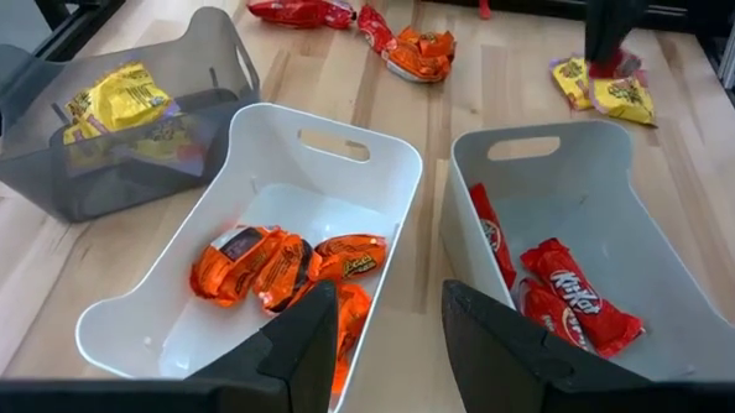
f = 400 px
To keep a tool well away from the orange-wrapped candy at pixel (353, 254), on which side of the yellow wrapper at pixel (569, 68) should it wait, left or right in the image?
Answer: right
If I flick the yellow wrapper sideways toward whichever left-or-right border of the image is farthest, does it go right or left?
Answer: left
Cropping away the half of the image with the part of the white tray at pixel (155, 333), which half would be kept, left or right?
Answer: right
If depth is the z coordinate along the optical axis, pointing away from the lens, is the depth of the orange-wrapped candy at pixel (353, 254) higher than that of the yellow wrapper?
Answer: no
